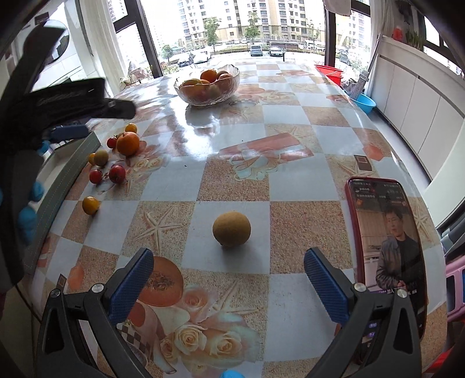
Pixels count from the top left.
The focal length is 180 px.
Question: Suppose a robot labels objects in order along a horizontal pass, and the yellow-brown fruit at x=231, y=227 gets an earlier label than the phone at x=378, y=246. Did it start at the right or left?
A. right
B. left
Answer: B

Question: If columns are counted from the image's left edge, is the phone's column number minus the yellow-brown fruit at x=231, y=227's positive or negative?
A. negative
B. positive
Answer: B

